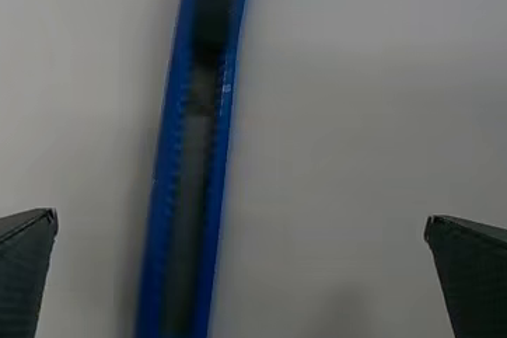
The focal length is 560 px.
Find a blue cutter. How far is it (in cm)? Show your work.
Pixel: (192, 149)
Edges: (158, 146), (226, 154)
Apparent size = √((226 − 158)² + (154 − 146)²) = 68 px
Actual size ≈ 1.5 cm
Distance = focal length × actual size ÷ apparent size = 560 × 1.5 ÷ 68 = 12.4 cm
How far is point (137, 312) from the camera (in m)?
0.108
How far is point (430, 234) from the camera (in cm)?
9.9
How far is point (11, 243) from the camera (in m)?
0.079
